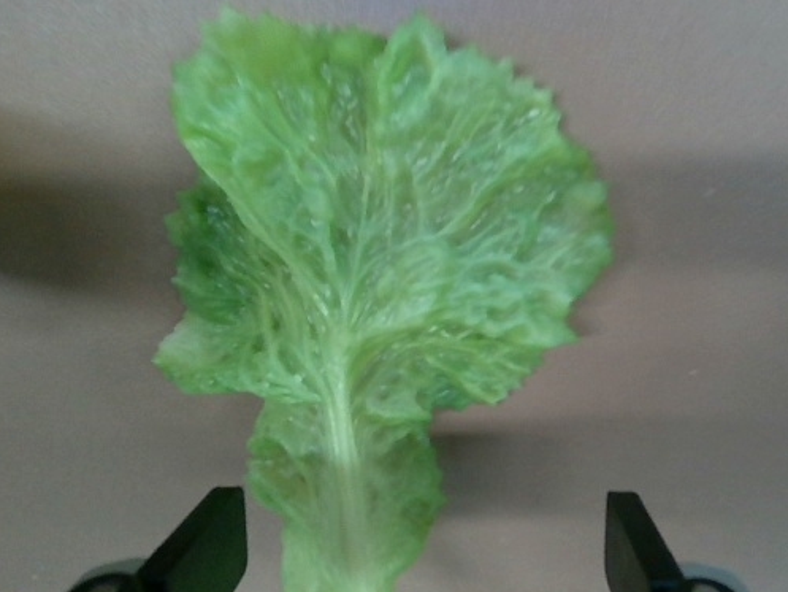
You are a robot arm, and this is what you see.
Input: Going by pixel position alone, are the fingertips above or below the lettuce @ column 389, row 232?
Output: Below.
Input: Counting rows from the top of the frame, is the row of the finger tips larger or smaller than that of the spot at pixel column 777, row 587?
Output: Smaller.
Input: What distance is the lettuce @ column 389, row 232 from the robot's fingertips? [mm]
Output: Around 74 millimetres.
